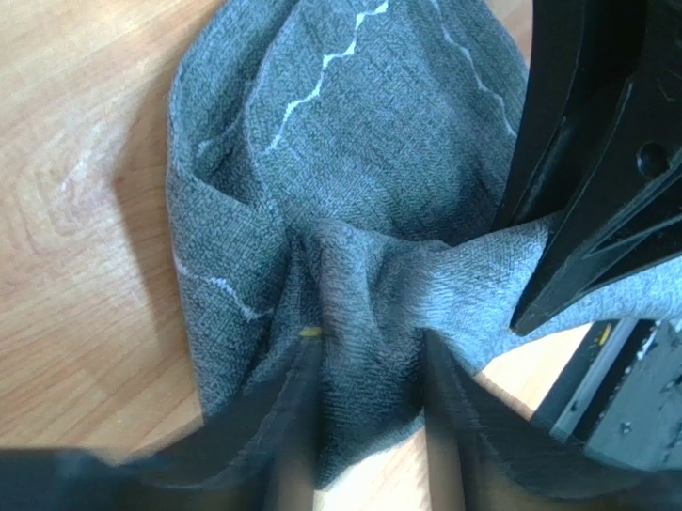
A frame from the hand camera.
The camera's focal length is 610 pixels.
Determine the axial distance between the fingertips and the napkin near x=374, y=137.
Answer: About 7.4 centimetres, forward only.
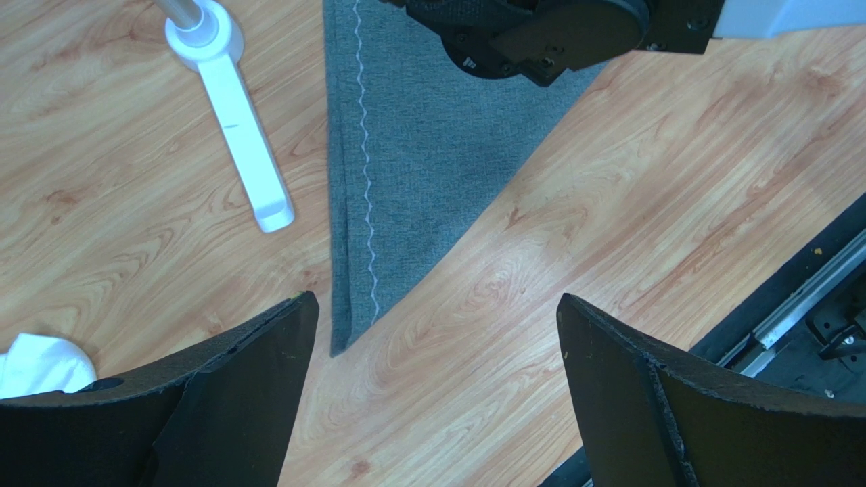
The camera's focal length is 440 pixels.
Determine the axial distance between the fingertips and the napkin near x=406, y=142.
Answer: About 25.3 centimetres, forward only.
